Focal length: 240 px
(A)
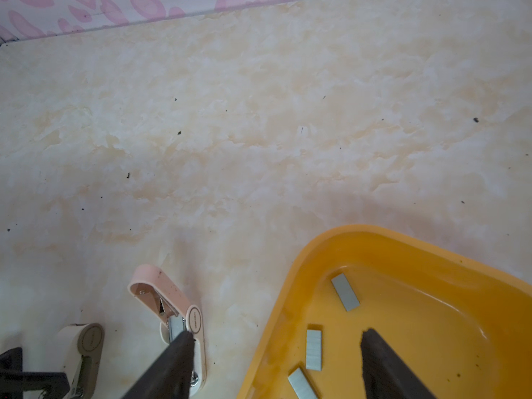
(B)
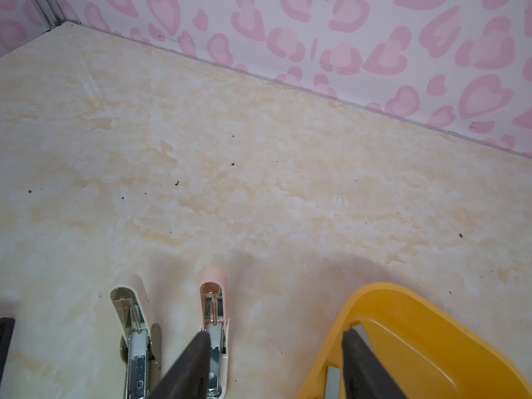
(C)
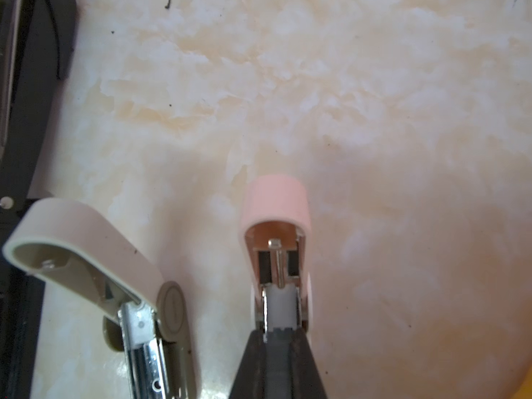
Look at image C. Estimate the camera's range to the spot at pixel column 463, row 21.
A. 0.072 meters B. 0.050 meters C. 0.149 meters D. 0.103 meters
C
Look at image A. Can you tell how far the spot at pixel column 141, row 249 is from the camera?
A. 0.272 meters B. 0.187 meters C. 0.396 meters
A
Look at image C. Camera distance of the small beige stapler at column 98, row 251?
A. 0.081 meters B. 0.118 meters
A
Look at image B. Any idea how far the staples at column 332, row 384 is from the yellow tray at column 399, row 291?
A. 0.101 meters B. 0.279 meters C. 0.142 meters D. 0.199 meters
A
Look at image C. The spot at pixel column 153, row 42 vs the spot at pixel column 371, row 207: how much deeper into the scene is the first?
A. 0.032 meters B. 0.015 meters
A
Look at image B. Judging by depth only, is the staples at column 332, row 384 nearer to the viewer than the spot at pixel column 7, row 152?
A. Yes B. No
A
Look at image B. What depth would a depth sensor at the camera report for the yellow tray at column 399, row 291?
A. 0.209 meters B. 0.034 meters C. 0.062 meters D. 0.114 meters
A
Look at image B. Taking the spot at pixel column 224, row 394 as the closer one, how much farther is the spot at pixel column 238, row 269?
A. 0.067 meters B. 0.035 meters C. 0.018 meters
A
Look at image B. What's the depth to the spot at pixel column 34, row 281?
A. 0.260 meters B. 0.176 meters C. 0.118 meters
A
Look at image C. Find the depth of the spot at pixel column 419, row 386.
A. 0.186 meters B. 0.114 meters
B
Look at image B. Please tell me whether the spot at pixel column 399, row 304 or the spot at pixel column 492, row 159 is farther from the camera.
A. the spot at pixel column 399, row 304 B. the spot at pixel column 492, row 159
B
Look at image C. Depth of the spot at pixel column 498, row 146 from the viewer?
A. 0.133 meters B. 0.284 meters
A
